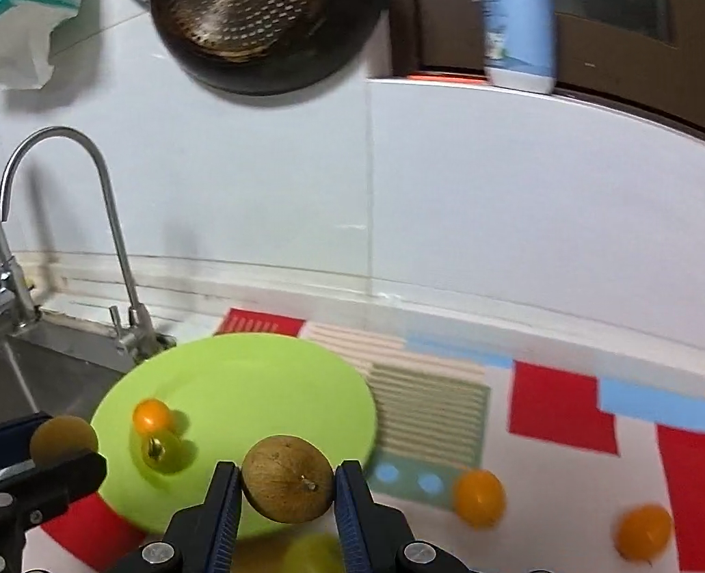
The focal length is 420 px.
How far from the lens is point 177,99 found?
1.252 feet

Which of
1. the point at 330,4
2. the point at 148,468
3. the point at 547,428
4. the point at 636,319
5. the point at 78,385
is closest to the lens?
the point at 148,468

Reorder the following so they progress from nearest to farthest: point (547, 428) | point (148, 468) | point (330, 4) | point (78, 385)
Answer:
point (148, 468), point (330, 4), point (547, 428), point (78, 385)

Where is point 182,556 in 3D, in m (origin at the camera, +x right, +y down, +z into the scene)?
(-0.031, 0.051, 0.063)

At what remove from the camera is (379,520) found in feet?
0.27

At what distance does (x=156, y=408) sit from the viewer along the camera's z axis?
0.27 m

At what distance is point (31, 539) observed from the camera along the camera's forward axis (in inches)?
7.01

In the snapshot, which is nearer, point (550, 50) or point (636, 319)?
point (550, 50)

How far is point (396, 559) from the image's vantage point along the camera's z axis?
68mm

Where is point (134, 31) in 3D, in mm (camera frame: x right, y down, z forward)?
(-216, -292, 354)

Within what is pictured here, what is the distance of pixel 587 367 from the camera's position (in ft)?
1.15

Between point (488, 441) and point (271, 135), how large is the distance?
32.3cm

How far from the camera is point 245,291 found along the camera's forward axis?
1.455 feet

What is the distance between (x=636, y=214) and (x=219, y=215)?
40.6cm

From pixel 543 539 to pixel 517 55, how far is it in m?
0.35

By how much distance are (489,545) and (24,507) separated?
246 mm

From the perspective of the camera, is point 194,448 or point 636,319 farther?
point 636,319

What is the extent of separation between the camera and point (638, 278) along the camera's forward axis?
320 mm

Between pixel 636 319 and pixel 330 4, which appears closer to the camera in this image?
pixel 330 4

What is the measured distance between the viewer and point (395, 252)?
0.39 meters

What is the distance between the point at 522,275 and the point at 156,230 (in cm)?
40.2

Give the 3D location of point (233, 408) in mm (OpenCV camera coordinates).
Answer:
(-95, 97, 317)

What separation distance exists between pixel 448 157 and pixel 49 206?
54.7 cm
